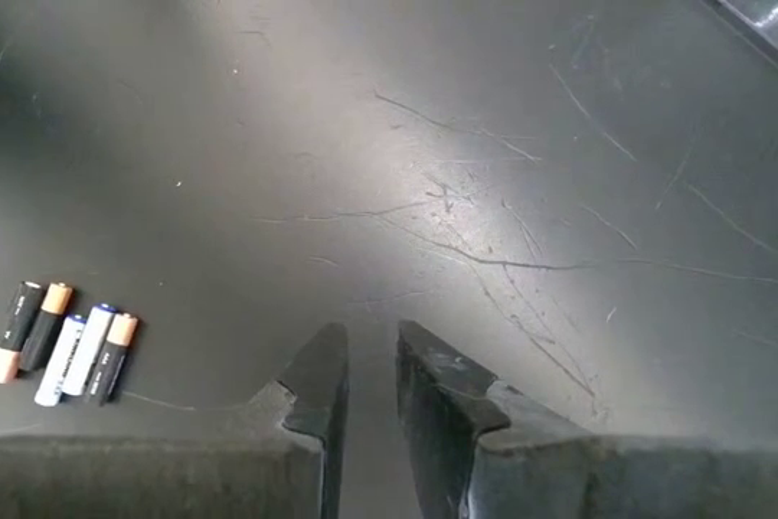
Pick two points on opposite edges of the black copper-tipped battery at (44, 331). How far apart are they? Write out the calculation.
Physical size ≈ 4.5 cm
Edges: (28, 370), (64, 285)
Size in the image = sqrt((64 - 28)^2 + (370 - 285)^2) = 92 px
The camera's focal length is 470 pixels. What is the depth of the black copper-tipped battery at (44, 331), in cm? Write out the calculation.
Depth = focal length * physical size / size in the image = 470 * 4.5 / 92 = 23.0 cm
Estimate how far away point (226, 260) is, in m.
0.229
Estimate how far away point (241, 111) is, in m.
0.241
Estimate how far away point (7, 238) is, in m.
0.251
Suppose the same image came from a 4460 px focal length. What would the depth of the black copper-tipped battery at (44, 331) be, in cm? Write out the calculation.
Depth = focal length * physical size / size in the image = 4460 * 4.5 / 92 = 218.2 cm
